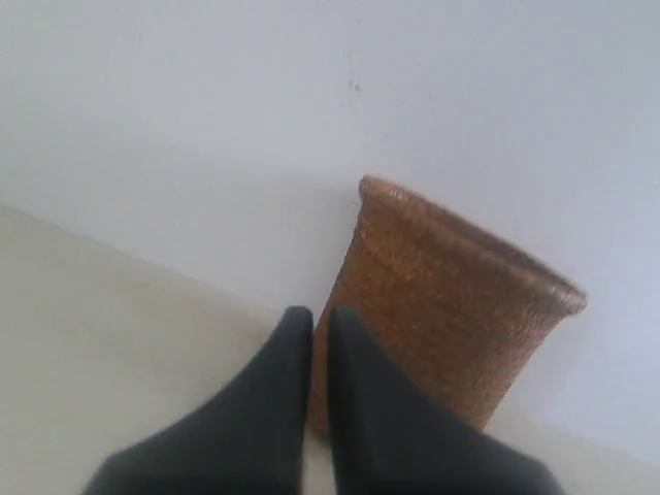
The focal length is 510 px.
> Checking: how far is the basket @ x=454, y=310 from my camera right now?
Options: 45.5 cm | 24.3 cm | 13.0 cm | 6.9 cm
45.5 cm
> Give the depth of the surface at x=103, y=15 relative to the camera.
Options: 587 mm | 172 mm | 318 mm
587 mm
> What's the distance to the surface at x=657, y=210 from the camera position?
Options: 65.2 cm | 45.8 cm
65.2 cm
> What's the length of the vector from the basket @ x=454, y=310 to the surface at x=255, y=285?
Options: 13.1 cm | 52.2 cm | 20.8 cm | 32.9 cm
32.9 cm
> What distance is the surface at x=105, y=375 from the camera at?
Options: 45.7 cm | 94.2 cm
45.7 cm
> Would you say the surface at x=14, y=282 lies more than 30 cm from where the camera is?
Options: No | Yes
Yes
